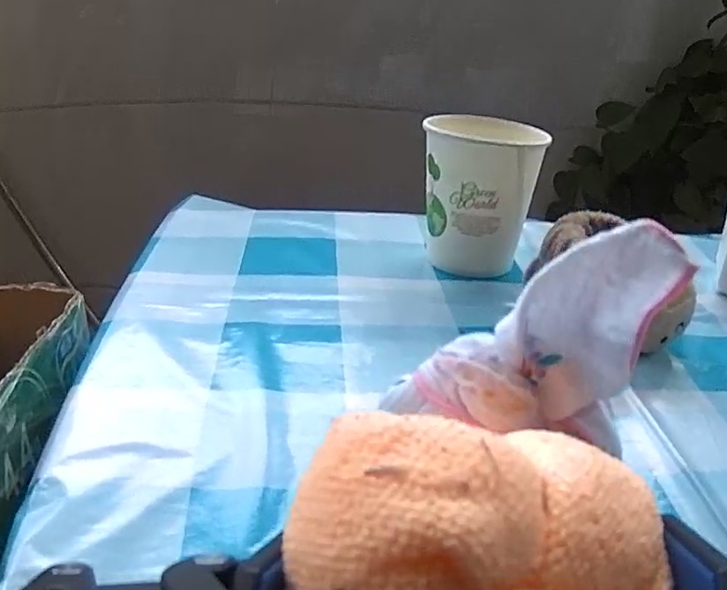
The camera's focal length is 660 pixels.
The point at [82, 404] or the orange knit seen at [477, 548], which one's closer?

The orange knit seen at [477, 548].

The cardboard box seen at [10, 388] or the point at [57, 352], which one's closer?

The cardboard box seen at [10, 388].

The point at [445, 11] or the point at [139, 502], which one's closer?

The point at [139, 502].

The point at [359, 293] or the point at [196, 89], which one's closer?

The point at [359, 293].

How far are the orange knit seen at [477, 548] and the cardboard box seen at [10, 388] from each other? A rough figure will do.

8in.

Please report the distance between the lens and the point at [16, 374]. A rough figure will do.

9in.

